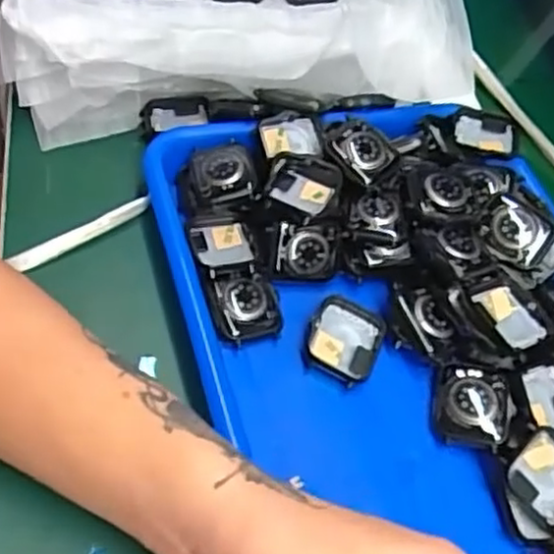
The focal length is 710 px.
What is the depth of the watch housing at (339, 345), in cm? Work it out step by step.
Edge pixels: (309, 322), (377, 357)
True size ≈ 4.1 cm
Apparent size = sqrt((377 - 309)^2 + (357 - 322)^2) = 76 px
Distance from the camera = focal length * true size / apparent size = 710 * 4.1 / 76 = 38.3 cm
